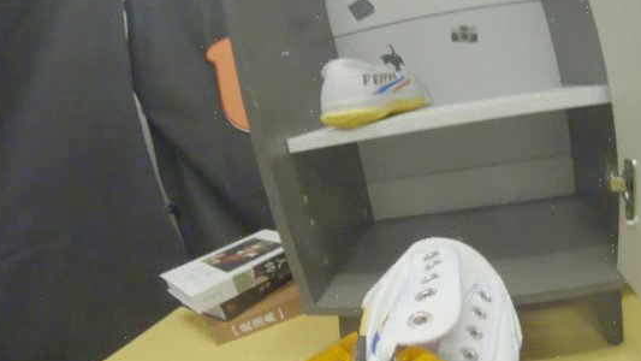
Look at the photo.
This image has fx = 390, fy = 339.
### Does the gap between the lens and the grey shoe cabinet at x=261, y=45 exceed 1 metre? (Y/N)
N

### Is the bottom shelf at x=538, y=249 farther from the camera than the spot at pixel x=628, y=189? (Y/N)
Y

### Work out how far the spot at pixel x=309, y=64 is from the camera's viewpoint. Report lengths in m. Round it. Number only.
0.51

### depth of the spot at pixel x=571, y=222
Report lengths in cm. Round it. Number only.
43

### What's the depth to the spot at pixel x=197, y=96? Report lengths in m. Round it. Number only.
1.05

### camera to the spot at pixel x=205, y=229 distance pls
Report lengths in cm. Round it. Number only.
115

